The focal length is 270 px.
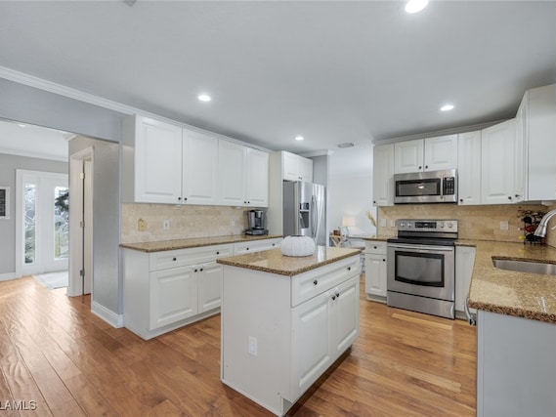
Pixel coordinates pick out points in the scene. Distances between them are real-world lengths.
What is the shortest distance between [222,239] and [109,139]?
5.59ft

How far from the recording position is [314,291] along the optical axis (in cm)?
181

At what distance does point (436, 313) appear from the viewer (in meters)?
3.20

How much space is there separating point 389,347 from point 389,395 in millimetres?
701

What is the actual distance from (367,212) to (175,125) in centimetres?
589

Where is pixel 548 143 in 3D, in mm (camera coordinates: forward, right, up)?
(2258, 2304, 559)

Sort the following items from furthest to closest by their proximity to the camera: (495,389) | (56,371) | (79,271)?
(79,271) → (56,371) → (495,389)

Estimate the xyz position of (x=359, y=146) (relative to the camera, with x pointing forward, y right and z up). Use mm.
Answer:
(4731, 1435, 1090)

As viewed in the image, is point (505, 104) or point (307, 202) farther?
point (307, 202)

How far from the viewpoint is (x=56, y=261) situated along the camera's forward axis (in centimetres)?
570

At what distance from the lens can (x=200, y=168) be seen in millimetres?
3466

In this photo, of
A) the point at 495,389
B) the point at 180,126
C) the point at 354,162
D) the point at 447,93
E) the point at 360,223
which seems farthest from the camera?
the point at 360,223

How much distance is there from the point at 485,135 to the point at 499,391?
10.6 ft

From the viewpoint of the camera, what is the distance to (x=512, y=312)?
907 mm

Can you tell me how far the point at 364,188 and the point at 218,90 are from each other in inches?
249

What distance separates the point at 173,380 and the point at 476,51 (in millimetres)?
3250

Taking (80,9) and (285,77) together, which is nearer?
(80,9)

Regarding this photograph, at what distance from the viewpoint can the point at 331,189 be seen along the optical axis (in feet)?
28.3

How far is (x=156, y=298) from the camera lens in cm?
268

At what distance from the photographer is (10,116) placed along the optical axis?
225 cm

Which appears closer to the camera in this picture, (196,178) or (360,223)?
(196,178)

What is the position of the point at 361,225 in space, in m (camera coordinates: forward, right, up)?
(8.05, 2.50, -0.49)

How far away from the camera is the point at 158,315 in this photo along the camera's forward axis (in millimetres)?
2693
